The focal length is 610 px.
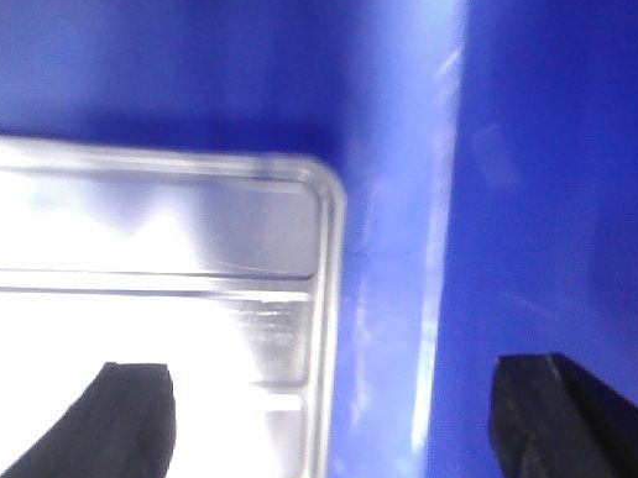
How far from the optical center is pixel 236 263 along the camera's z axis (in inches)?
9.78

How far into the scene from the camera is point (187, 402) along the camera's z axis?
23.1 cm

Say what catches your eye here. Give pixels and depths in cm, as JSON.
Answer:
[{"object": "silver tray", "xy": [131, 327], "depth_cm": 24.5}]

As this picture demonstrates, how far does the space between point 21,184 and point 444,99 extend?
6.71 inches

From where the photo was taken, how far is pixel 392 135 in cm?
25.5

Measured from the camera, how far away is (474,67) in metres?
0.207

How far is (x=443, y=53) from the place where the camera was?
25.2 cm

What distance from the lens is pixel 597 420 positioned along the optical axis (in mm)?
85

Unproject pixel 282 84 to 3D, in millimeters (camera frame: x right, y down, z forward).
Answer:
(-15, -62, 245)

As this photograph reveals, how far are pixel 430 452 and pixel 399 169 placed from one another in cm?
11.3

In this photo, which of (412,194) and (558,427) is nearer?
(558,427)

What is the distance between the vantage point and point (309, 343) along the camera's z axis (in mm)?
240

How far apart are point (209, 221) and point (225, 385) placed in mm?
67

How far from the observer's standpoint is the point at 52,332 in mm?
242

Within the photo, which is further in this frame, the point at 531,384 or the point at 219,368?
the point at 219,368

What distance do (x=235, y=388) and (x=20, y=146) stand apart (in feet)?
0.410

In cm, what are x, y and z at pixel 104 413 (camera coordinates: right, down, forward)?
(-3.3, 2.7, 9.5)
